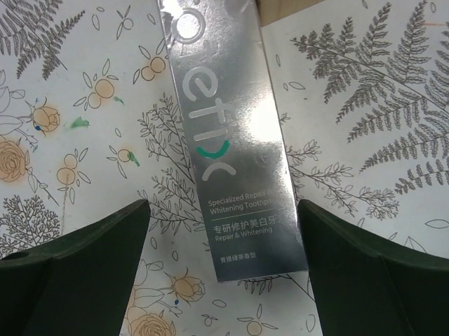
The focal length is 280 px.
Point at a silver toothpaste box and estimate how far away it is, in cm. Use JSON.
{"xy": [212, 35], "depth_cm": 12.2}
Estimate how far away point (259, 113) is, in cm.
12.1
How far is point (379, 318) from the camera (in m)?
0.071
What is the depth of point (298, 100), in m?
0.156
